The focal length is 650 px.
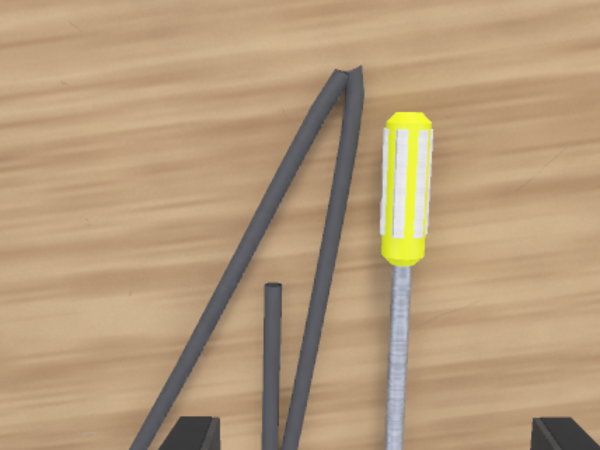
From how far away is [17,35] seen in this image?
212 mm

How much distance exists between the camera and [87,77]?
21.3 centimetres

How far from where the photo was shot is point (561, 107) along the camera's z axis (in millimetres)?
206

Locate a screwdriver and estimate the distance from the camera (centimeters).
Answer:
[403, 251], 20.3 centimeters

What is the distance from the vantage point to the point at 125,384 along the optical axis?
23.3 centimetres

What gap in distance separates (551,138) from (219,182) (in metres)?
0.110

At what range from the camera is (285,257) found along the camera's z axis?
0.725 ft

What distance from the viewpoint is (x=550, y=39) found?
203 millimetres

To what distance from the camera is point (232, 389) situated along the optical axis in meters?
0.231

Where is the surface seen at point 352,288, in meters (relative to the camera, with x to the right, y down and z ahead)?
(0.018, 0.022, 0.222)

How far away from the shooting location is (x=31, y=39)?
21.2 cm

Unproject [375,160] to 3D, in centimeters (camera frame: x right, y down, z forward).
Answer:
(2.5, -2.1, 21.3)
